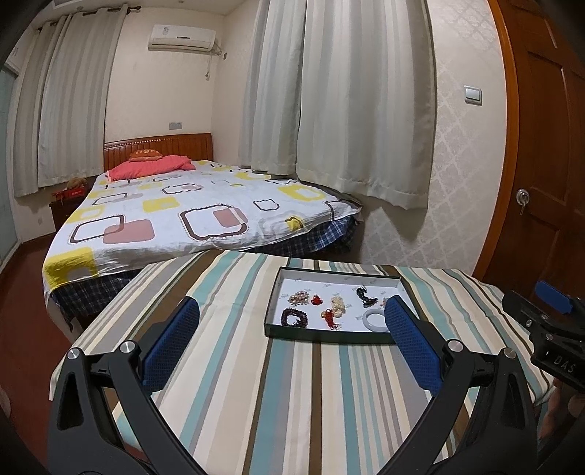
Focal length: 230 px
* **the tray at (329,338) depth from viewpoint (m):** 0.39
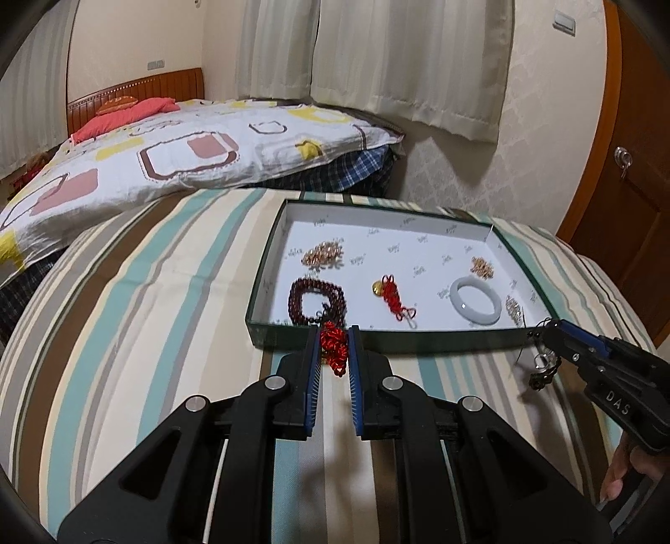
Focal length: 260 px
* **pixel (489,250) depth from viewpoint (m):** 0.36
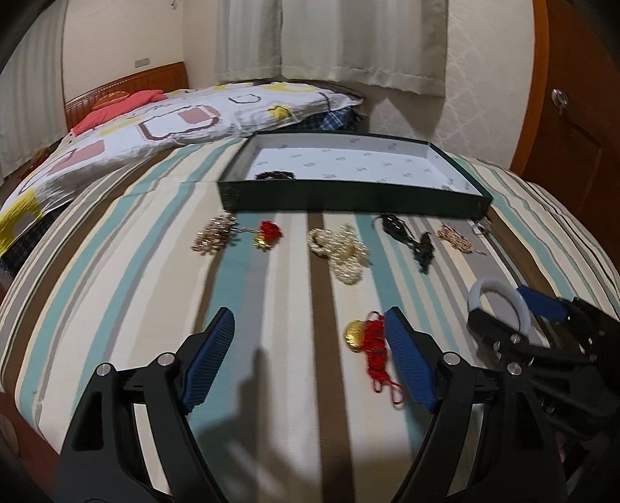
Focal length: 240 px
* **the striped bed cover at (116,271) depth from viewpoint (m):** 0.18
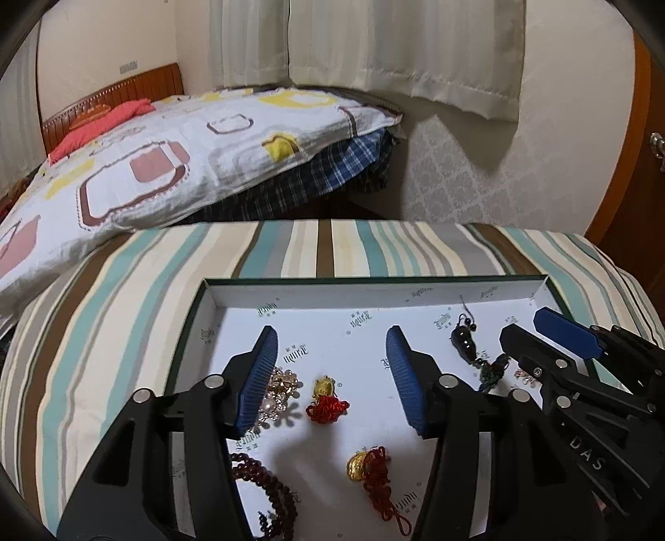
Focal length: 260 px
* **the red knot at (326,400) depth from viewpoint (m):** 0.15
